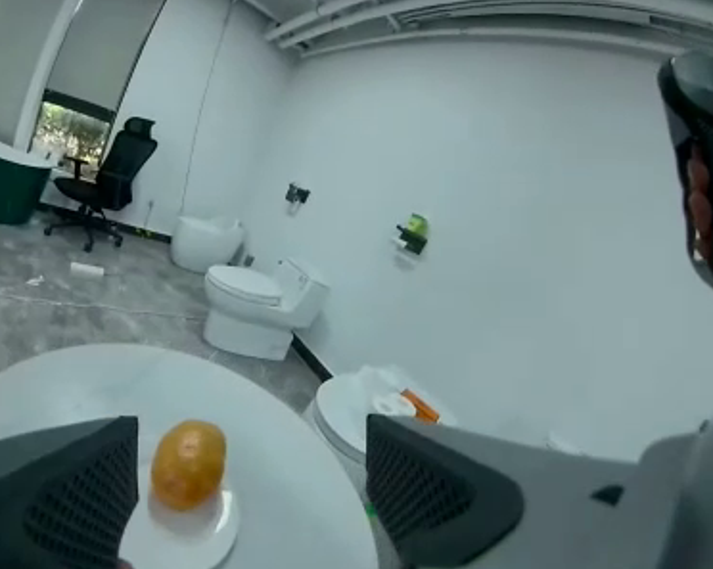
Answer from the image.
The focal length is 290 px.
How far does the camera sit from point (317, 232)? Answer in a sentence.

The camera is 2.19 m from point (317, 232).

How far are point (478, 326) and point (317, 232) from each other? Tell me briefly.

Roughly 1.29 m.

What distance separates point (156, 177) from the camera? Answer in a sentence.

It's 2.27 m away.

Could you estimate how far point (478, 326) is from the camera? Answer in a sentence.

The depth is 1.48 m.

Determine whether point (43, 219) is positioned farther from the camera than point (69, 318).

Yes

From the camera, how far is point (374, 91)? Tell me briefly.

2.08 m from the camera.

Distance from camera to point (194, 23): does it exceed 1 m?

Yes

